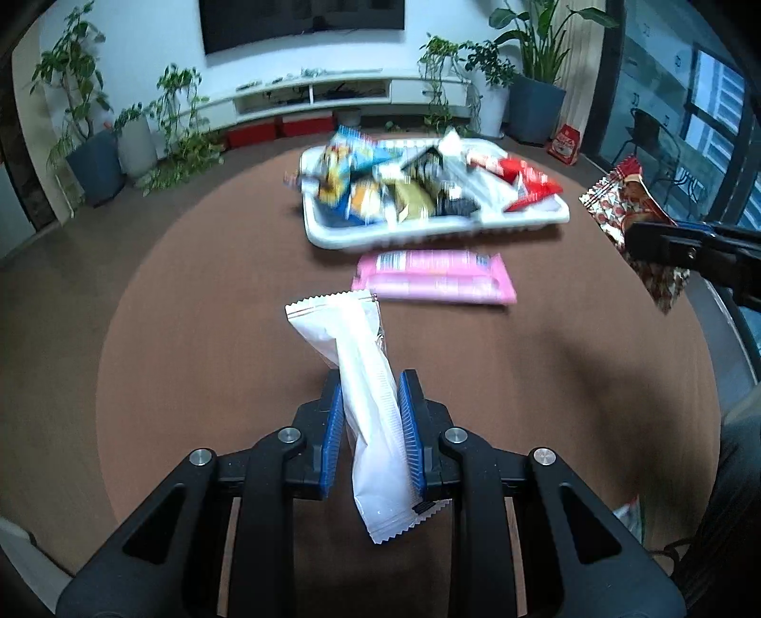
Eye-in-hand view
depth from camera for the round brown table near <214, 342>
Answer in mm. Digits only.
210
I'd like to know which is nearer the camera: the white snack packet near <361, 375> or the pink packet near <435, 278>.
white snack packet
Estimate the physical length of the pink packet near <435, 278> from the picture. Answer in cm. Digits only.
13.0
